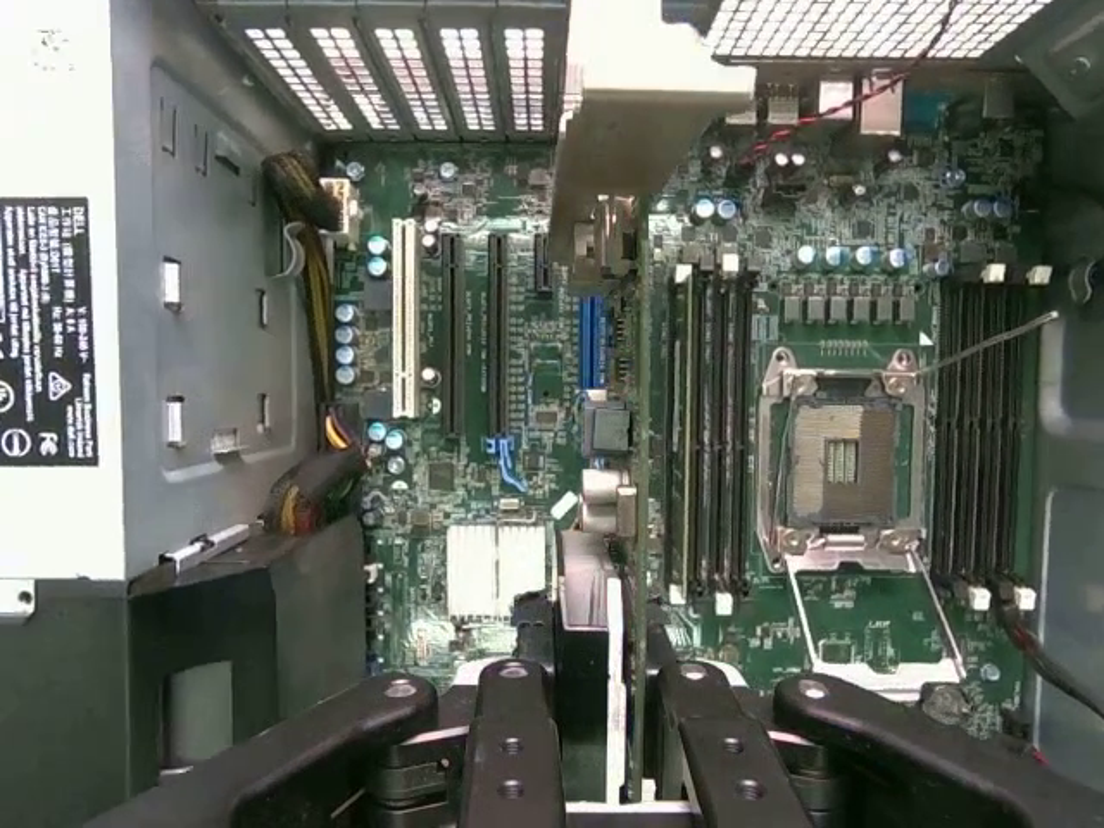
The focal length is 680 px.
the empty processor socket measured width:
77 mm
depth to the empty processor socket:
311 mm
